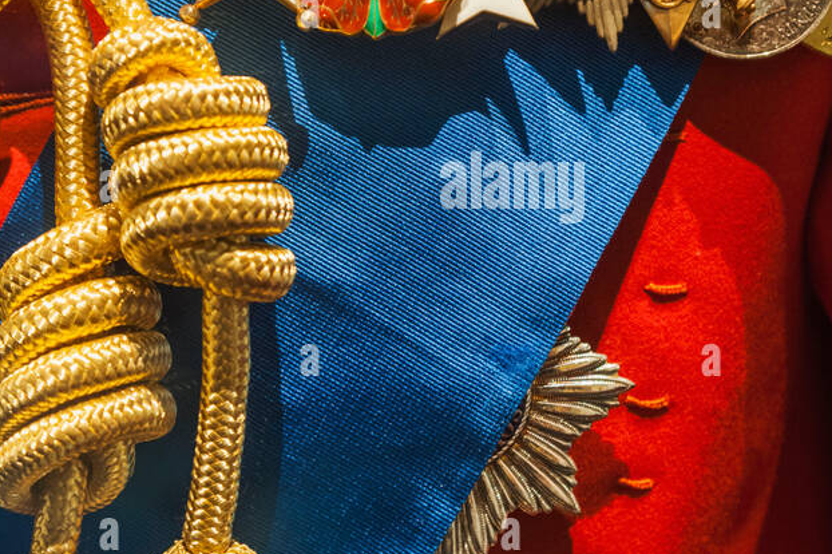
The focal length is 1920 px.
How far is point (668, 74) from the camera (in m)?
0.377
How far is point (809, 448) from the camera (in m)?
0.426
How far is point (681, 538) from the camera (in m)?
0.392
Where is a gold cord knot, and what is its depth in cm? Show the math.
Pixel: (75, 365)
Opposite edges: (34, 511), (86, 213)
Size in the image = √((86 − 34)² + (511 − 213)²) = 303 px
Actual size ≈ 5.4 cm
Distance from the camera = focal length × actual size / size in the image = 1920 × 5.4 / 303 = 34.2 cm
